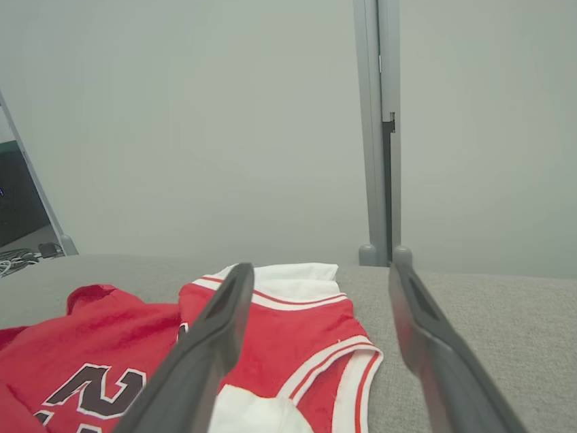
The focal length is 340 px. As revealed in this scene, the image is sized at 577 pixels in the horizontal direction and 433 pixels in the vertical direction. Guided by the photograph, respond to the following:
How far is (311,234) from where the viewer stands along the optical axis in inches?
29.97

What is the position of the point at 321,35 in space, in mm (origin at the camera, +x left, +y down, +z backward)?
(-58, -320, -607)

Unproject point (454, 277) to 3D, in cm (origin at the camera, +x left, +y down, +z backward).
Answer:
(-17.6, 6.5, -34.1)

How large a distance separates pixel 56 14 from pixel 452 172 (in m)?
0.93

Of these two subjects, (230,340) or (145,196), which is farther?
(145,196)

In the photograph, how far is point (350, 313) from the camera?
0.29 m

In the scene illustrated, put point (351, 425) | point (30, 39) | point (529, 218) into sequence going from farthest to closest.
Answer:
point (30, 39) > point (529, 218) > point (351, 425)

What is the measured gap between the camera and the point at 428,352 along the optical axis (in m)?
0.07

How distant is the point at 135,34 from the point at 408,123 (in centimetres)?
59.8

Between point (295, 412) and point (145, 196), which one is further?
point (145, 196)

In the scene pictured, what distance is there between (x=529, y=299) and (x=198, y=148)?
2.319 ft

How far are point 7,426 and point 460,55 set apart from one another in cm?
68.0

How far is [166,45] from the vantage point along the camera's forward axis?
0.73 meters

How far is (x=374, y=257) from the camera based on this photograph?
2.341ft

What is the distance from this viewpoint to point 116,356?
28.0cm

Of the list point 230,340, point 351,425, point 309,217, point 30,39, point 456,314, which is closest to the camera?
point 230,340

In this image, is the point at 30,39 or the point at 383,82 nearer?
the point at 383,82

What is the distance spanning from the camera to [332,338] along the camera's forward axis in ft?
0.84

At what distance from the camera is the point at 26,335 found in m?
0.31

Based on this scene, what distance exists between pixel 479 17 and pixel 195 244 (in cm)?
78.0

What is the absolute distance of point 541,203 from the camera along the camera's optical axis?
54.7 centimetres

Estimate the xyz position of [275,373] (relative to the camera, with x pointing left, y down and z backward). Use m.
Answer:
(0.010, 0.113, -0.234)

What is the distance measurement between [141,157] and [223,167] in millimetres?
234
